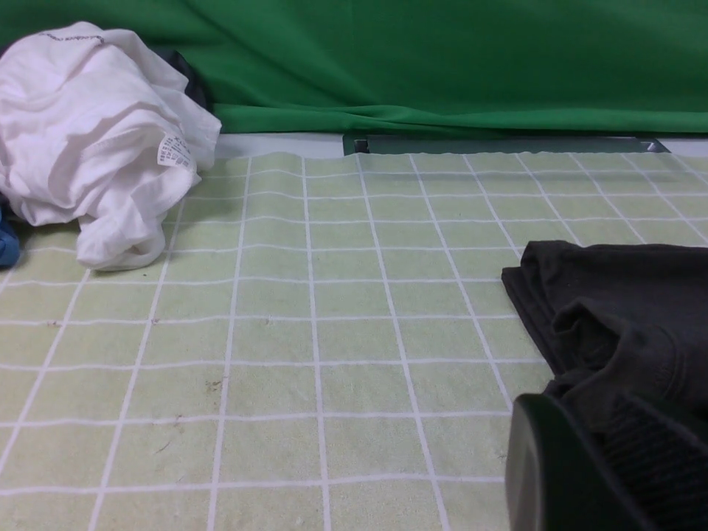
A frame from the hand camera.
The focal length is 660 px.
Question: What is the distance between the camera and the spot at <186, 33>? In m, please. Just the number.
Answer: 0.60

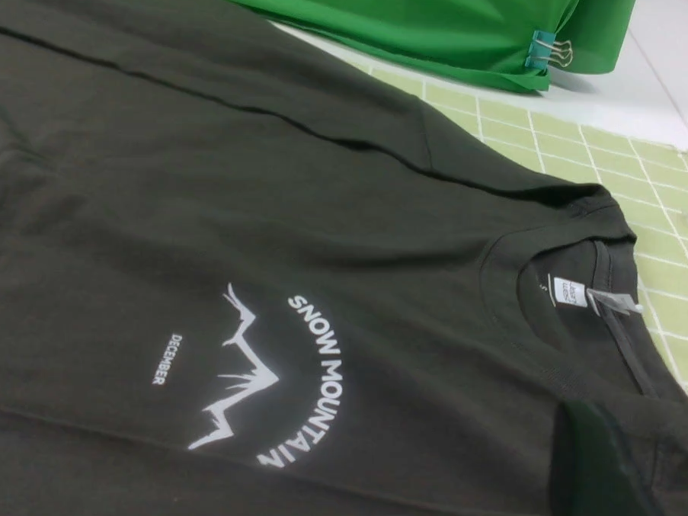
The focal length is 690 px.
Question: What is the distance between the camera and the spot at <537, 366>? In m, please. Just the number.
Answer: 0.34

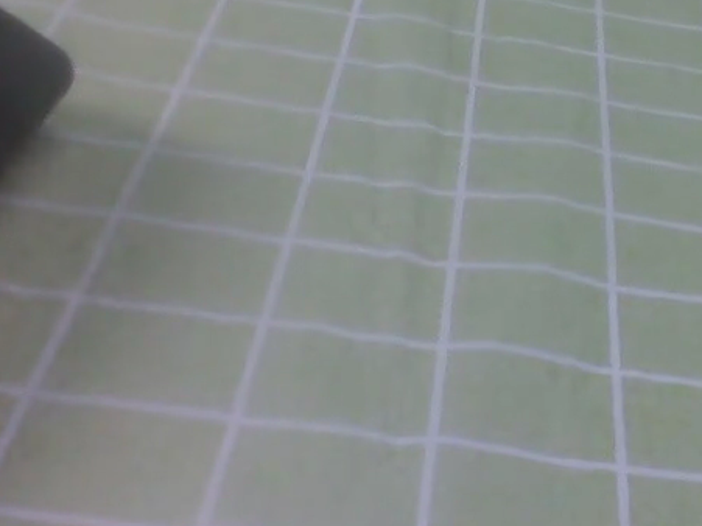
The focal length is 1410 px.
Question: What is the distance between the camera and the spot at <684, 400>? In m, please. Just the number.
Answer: 0.37

